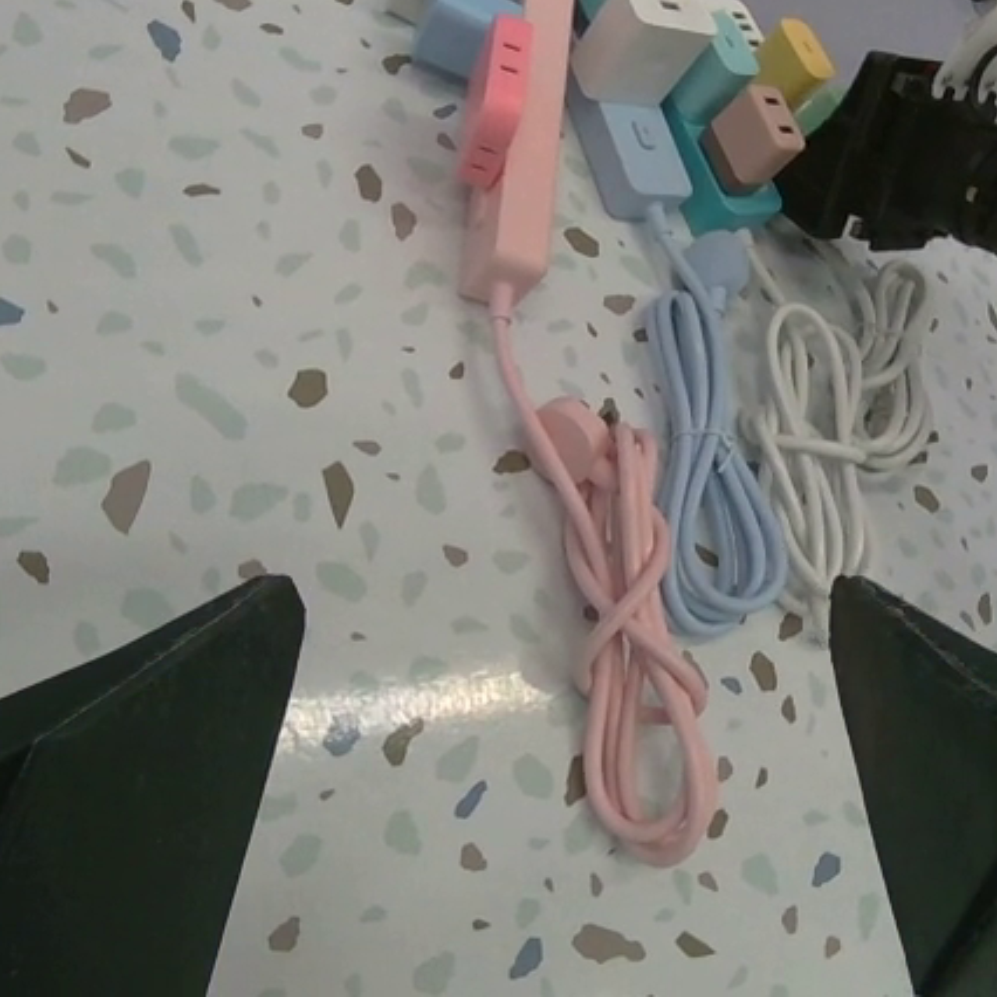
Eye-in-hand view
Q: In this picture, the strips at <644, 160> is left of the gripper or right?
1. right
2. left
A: 1.
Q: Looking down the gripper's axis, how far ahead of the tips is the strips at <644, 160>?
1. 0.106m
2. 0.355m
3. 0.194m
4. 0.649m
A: 2.
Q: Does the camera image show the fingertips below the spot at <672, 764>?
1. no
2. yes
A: 1.
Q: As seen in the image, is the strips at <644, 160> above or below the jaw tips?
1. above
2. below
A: 1.
